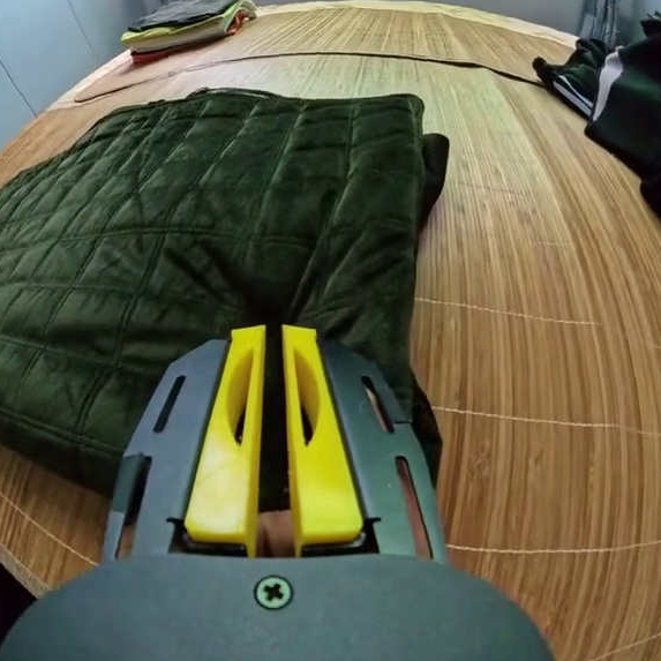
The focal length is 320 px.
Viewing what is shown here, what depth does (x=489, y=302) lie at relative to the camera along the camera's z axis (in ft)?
0.573

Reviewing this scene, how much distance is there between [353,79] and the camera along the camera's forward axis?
1.105 ft

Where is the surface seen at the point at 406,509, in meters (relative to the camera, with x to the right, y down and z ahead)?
(0.018, 0.038, 0.063)

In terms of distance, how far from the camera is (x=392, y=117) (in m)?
0.218

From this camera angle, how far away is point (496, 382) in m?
0.151

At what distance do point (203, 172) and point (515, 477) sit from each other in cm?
26.1

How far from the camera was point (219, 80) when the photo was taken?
37.5 cm

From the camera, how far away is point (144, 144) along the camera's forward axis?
23.8 cm

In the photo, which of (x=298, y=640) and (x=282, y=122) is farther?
(x=282, y=122)

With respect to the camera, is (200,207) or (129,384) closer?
(129,384)

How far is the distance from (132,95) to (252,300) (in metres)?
0.567

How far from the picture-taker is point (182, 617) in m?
0.034

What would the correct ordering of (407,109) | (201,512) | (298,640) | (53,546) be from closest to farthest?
(298,640) < (201,512) < (53,546) < (407,109)

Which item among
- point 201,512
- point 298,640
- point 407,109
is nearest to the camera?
point 298,640

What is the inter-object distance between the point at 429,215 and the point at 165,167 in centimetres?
19.8

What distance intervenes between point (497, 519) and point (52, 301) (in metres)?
0.267

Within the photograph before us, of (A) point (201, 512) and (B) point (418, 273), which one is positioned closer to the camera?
(A) point (201, 512)

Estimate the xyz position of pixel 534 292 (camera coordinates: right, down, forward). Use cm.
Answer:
(12.4, -2.4, 17.6)

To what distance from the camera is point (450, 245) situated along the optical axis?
0.644 feet

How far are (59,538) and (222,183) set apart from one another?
23.9 centimetres

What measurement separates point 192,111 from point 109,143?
9.6cm

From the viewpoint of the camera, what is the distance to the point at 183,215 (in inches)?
7.04

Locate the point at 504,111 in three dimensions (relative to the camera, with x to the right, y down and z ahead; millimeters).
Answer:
(203, -245, 292)
